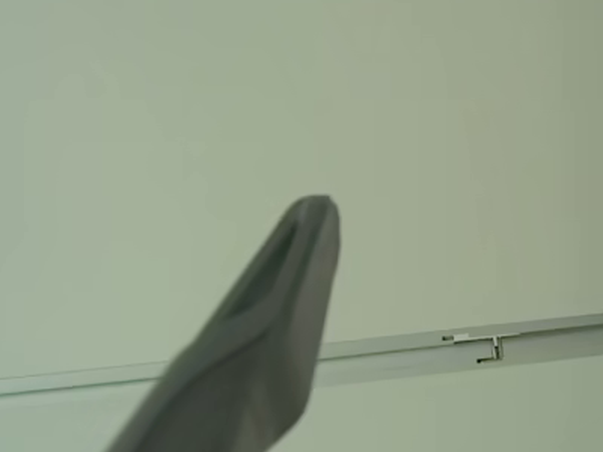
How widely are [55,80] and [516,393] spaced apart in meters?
0.579

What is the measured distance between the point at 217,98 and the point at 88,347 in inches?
12.70

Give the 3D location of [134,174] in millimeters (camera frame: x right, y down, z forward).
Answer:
(-152, -50, 754)

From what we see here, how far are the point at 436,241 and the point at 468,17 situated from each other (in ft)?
0.748

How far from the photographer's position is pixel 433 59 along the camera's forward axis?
2.155 ft

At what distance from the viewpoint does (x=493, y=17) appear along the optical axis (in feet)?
2.066

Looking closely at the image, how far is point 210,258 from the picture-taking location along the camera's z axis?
2.619ft

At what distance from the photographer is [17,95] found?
721 mm

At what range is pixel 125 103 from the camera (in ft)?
2.355

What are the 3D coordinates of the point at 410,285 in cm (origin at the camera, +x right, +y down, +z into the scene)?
(11.5, 6.2, 77.6)

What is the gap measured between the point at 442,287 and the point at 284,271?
69.5cm

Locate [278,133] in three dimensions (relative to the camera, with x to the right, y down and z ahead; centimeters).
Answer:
(-1.9, -8.8, 72.5)

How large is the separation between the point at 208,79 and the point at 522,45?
0.285m

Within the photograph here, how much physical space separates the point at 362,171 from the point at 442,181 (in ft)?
0.256

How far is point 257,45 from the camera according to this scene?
2.239 feet

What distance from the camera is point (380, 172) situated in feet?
2.359

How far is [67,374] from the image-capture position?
0.883 meters

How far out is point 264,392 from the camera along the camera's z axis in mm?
83
